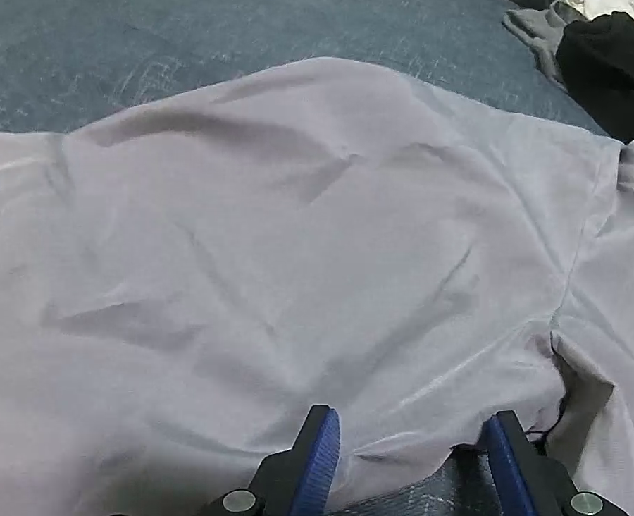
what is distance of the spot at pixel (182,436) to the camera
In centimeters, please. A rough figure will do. 11cm
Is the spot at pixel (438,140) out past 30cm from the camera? nope
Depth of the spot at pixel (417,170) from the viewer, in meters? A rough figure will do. 0.17m
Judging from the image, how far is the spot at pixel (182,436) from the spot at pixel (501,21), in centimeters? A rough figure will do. 66cm
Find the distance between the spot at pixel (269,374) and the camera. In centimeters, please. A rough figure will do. 12cm
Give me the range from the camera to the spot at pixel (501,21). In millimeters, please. 537mm
